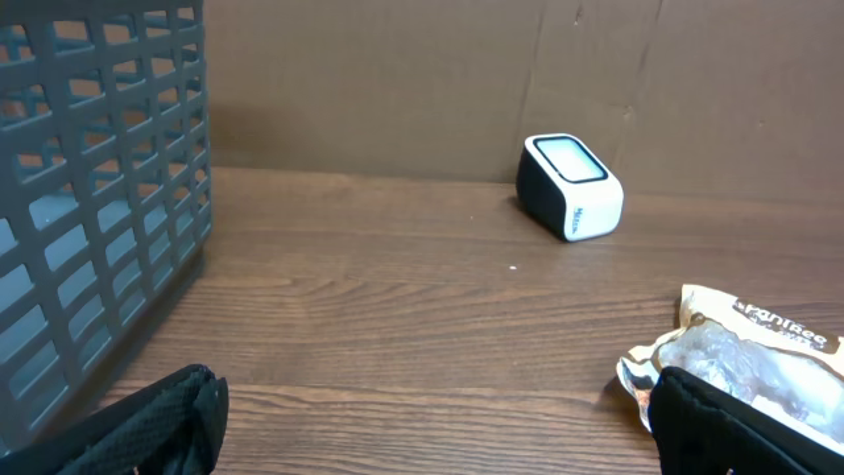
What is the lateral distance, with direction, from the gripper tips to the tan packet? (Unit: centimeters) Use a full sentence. To line the gripper up with the tan packet, it needs to move 25.3 cm to the right.
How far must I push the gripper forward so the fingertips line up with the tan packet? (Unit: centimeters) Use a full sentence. Projected onto the approach axis, the distance from the fingertips to the tan packet comes to 17.1 cm.
